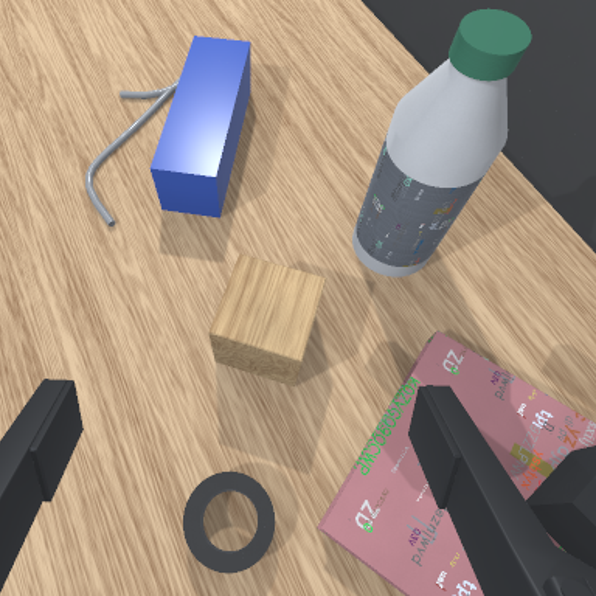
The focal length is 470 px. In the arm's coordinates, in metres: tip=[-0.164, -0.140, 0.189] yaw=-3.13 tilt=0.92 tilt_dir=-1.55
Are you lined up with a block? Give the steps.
Block: pixel (204, 128)
Spot straight below the gripper: (249, 468)
Gap right in the image ≈ -0.035 m
Gap up in the image ≈ 0.230 m
Image right, in the arm's axes = (cos(yaw), sin(yaw)) = (cos(-3.13), sin(-3.13)) = (-1.000, -0.012)
Image up, in the arm's axes = (-sin(yaw), cos(yaw)) = (0.012, -1.000)
Move = gap right × image right + gap up × image up = -0.035 × (-1.000, -0.012) + 0.230 × (0.012, -1.000) = (0.038, -0.230) m
New position = tip + move = (-0.164, -0.140) + (0.038, -0.230) = (-0.126, -0.370) m
Length of the move = √(0.038² + (-0.230)²) = 0.233 m
Lined up (within 0.02 m)? 0.233 ≥ 0.02, so no
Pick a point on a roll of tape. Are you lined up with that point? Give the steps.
Roll of tape: pixel (197, 522)
Spot straight below the gripper: (249, 468)
Gap right in the image ≈ -0.028 m
Gap up in the image ≈ -0.030 m
Image right, in the arm's axes = (cos(yaw), sin(yaw)) = (cos(-3.13), sin(-3.13)) = (-1.000, -0.012)
Image up, in the arm's axes = (-sin(yaw), cos(yaw)) = (0.012, -1.000)
Move = gap right × image right + gap up × image up = -0.028 × (-1.000, -0.012) + (-0.030) × (0.012, -1.000) = (0.028, 0.030) m
New position = tip + move = (-0.164, -0.140) + (0.028, 0.030) = (-0.136, -0.110) m
Length of the move = √(0.028² + 0.030²) = 0.041 m
Lined up (within 0.02 m)? 0.041 ≥ 0.02, so no
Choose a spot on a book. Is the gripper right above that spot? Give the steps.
Book: pixel (398, 489)
Spot straight below the gripper: (249, 468)
Gap right in the image ≈ 0.083 m
Gap up in the image ≈ -0.012 m
Image right, in the arm's axes = (cos(yaw), sin(yaw)) = (cos(-3.13), sin(-3.13)) = (-1.000, -0.012)
Image up, in the arm's axes = (-sin(yaw), cos(yaw)) = (0.012, -1.000)
Move = gap right × image right + gap up × image up = 0.083 × (-1.000, -0.012) + (-0.012) × (0.012, -1.000) = (-0.083, 0.011) m
New position = tip + move = (-0.164, -0.140) + (-0.083, 0.011) = (-0.247, -0.129) m
Length of the move = √((-0.083)² + 0.011²) = 0.084 m
Lined up (within 0.02 m)? 0.084 ≥ 0.02, so no
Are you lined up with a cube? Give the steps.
Cube: pixel (266, 318)
Spot straight below the gripper: (249, 468)
Gap right in the image ≈ 0.009 m
Gap up in the image ≈ 0.077 m
Image right, in the arm's axes = (cos(yaw), sin(yaw)) = (cos(-3.13), sin(-3.13)) = (-1.000, -0.012)
Image up, in the arm's axes = (-sin(yaw), cos(yaw)) = (0.012, -1.000)
Move = gap right × image right + gap up × image up = 0.009 × (-1.000, -0.012) + 0.077 × (0.012, -1.000) = (-0.008, -0.077) m
New position = tip + move = (-0.164, -0.140) + (-0.008, -0.077) = (-0.172, -0.217) m
Length of the move = √((-0.008)² + (-0.077)²) = 0.077 m
Lined up (within 0.02 m)? 0.077 ≥ 0.02, so no
